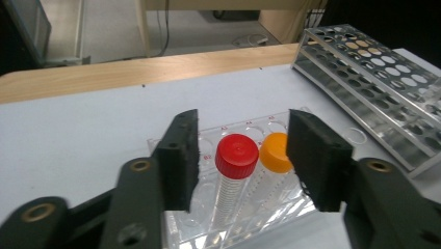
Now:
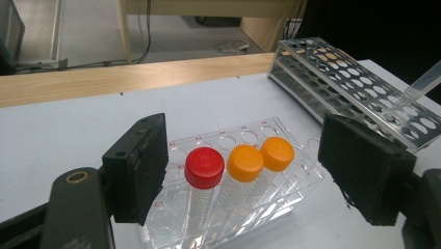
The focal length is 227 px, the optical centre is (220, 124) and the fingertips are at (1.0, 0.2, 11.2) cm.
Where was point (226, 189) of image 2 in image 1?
[256, 180]
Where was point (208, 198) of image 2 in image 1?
[239, 189]
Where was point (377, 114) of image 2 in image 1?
[417, 105]
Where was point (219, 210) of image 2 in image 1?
[247, 203]
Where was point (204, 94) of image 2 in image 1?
[226, 86]
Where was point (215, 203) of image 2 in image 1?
[243, 196]
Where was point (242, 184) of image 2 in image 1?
[275, 175]
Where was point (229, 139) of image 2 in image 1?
[256, 130]
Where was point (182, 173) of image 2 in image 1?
[208, 164]
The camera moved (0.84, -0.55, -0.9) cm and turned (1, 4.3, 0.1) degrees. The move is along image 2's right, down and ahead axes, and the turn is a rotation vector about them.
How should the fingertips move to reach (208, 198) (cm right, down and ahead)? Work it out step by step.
In image 1: (239, 189)
Lens distortion: small
Corrected for the turn = (239, 189) rotated by (-1, -4.3, -0.1) degrees = (222, 193)
Disparity in x = 222 - 208 = 14 px
Pixels from centre = 222 - 220 = 2 px
Depth = (focal length * move right - pixels from centre * move ahead) / disparity = (227 * 0.84 - 2 * (-0.9)) / 14 = (190.68 - (-1.8)) / 14 = 192.48 / 14 = 13.7 cm
Right of the camera = (x - centre x) * depth / focal length = (208 - 220) * 13.7 / 227 = -0.7 cm
Down from the camera = (y - centre y) * depth / focal length = (198 - 124) * 13.7 / 227 = 4.5 cm
Offset = (right, down, depth) - fingertips = (-0.7, 4.5, 13.7) - (1.0, 0.2, 11.2) = (-1.7, 4.3, 2.5) cm
If I closed now, would that point be between the fingertips? no
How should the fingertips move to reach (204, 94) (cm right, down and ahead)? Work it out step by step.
In image 1: (226, 86)
Lens distortion: small
Corrected for the turn = (226, 86) rotated by (-1, -4.3, -0.1) degrees = (209, 90)
Disparity in x = 209 - 204 = 5 px, too small to triangulate
Estimated depth: about 36.0 cm
Right of the camera = (x - centre x) * depth / focal length = (204 - 220) * 36.0 / 227 = -2.5 cm
Down from the camera = (y - centre y) * depth / focal length = (94 - 124) * 36.0 / 227 = -4.8 cm
Offset = (right, down, depth) - fingertips = (-2.5, -4.8, 36.0) - (1.0, 0.2, 11.2) = (-3.5, -5.0, 24.8) cm
If I closed now, would that point be between the fingertips? no
